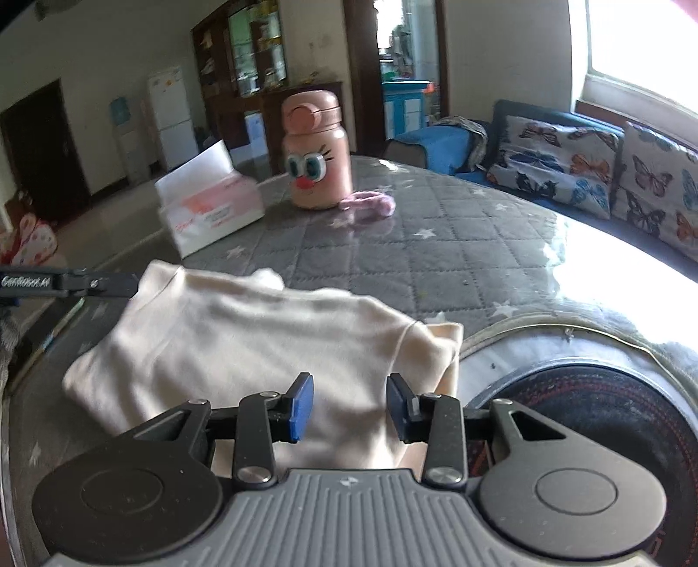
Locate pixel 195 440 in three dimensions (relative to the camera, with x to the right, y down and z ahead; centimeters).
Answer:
(-3.7, 3.3, 6.6)

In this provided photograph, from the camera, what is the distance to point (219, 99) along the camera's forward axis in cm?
352.9

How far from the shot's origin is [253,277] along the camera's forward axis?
0.26 m

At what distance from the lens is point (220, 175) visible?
0.39m

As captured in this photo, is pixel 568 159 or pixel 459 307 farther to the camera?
pixel 568 159

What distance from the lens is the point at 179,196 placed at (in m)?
0.34

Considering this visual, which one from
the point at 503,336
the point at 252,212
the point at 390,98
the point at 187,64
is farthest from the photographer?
the point at 187,64

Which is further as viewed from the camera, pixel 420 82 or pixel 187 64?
pixel 187 64

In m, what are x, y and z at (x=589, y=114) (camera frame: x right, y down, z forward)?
(1.340, -1.054, 1.196)

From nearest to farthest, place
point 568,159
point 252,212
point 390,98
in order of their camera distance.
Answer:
point 252,212 < point 568,159 < point 390,98

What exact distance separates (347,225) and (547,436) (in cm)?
33.0

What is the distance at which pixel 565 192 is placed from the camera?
3.577ft

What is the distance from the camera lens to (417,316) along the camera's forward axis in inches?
9.66

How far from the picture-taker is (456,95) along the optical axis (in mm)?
1620

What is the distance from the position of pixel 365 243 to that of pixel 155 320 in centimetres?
21.7

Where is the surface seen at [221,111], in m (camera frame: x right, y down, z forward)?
(-1.689, -2.521, 3.486)

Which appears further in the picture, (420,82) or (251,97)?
(420,82)

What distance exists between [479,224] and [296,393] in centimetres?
32.1

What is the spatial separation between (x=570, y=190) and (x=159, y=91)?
451.7 cm

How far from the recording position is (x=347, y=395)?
0.559ft

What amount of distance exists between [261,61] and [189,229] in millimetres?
3513

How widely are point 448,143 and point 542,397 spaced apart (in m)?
1.33

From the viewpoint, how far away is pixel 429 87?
2981 mm
